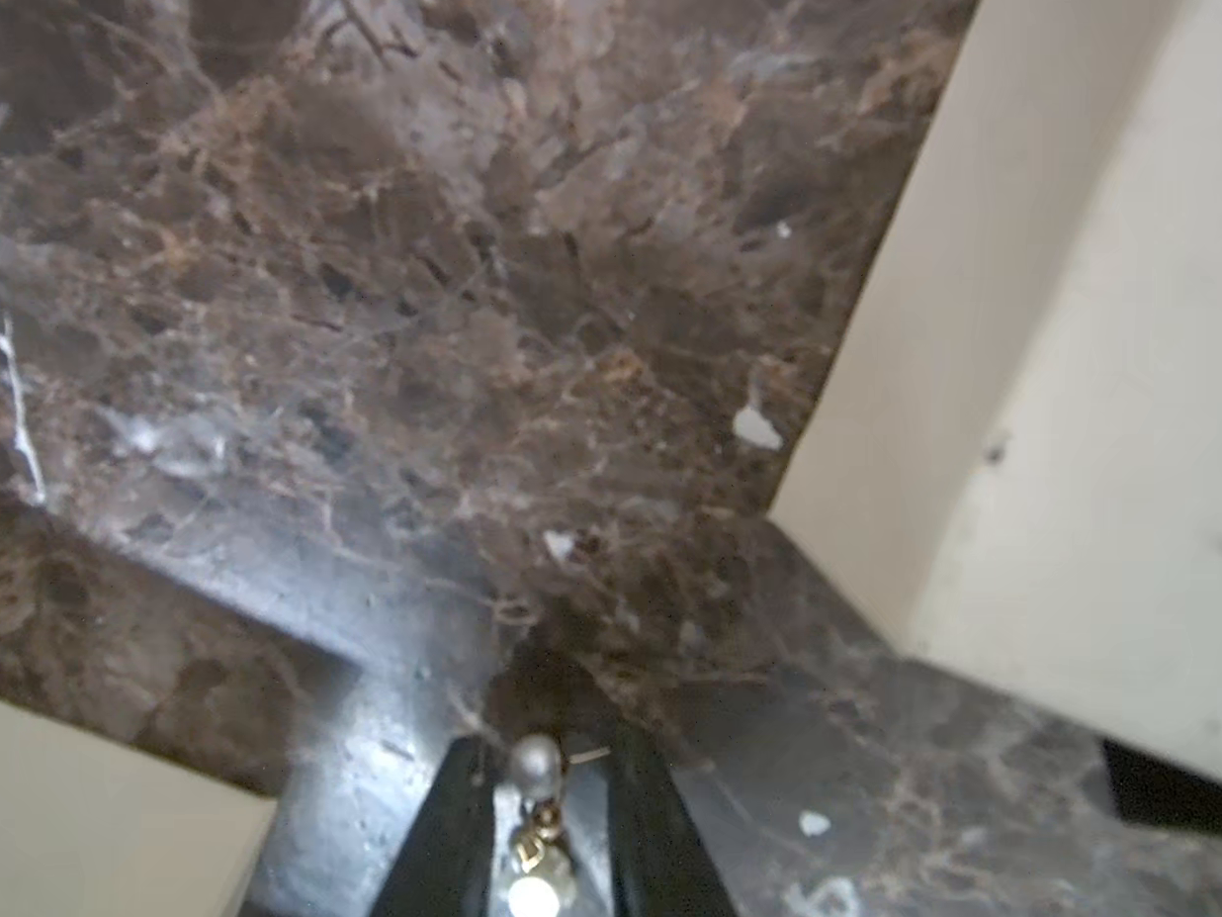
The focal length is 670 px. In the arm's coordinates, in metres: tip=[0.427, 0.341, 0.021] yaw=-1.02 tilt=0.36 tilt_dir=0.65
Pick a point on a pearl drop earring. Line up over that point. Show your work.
Pearl drop earring: at (535, 768)
Going straight down, the gripper lands at: (554, 770)
Gap right in the picture: about -0.002 m
Gap up in the picture: about 0.000 m
Picture right, in the arm's axes = (cos(yaw), sin(yaw)) = (cos(-1.02), sin(-1.02)) = (0.523, -0.852)
Picture up, in the arm's axes = (-sin(yaw), cos(yaw)) = (0.852, 0.523)
Move = gap right * picture right + gap up * picture up = -0.002 * (0.523, -0.852) + 0.000 * (0.852, 0.523) = (-0.001, 0.002) m
Goal = tip + move = (0.427, 0.341) + (-0.001, 0.002) = (0.426, 0.343) m
Length of the move = sqrt((-0.001)^2 + 0.002^2) = 0.002 m
Lined up to begin with (within 0.02 m)? 0.002 < 0.02, so yes
